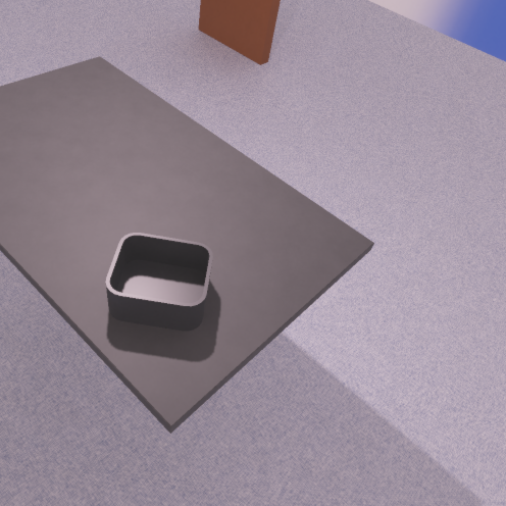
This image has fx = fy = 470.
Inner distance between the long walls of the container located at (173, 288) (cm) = 14.6
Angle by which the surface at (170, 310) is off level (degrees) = 90
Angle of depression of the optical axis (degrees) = 47
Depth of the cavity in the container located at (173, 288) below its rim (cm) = 7.6
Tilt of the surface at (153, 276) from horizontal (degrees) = 0
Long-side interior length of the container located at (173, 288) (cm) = 17.2
